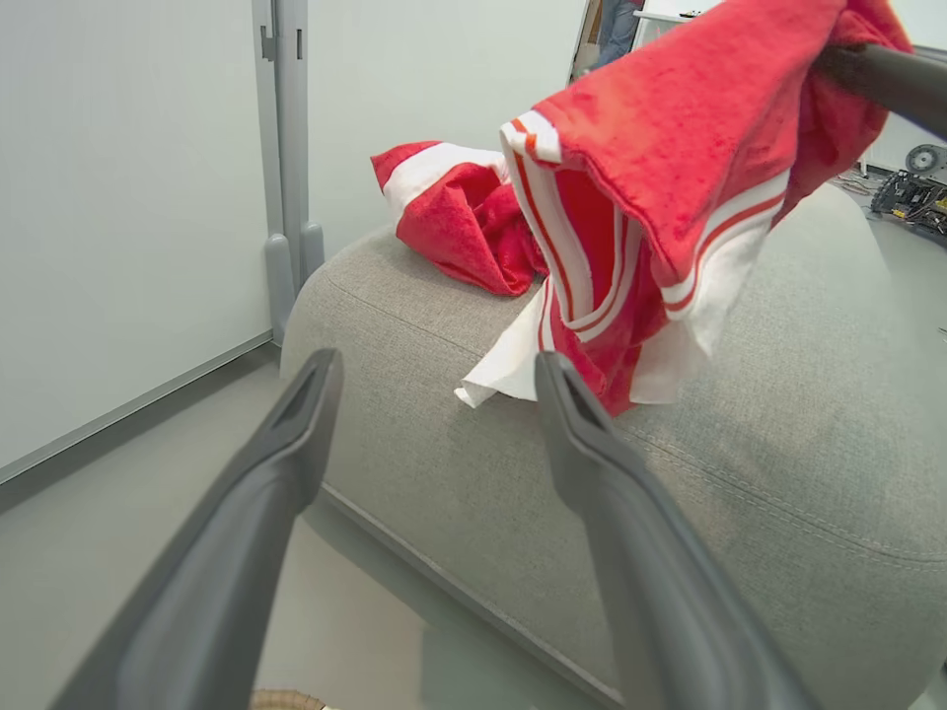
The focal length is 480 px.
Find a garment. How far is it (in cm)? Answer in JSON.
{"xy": [675, 151], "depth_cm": 14.9}
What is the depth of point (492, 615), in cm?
43.2
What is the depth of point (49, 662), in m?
0.43
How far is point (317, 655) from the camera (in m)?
0.47
